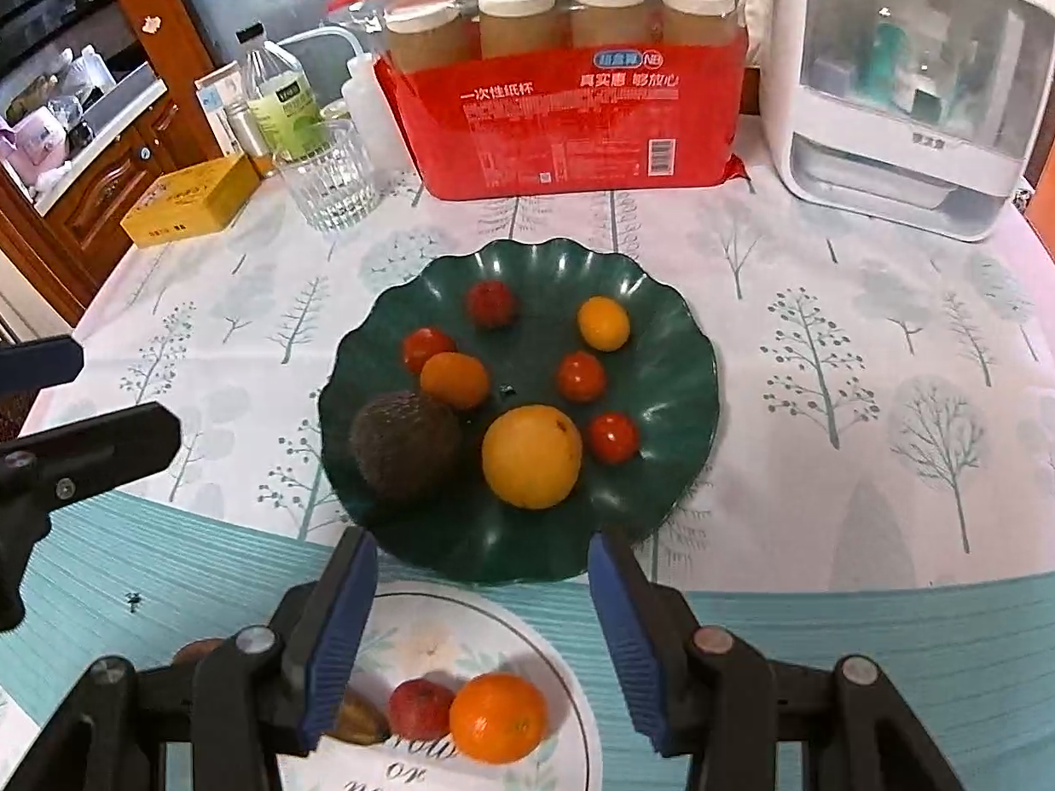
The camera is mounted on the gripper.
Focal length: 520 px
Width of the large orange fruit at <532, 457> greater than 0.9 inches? yep
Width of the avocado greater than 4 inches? nope
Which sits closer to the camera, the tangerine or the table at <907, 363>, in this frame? tangerine
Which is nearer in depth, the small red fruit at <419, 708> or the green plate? small red fruit
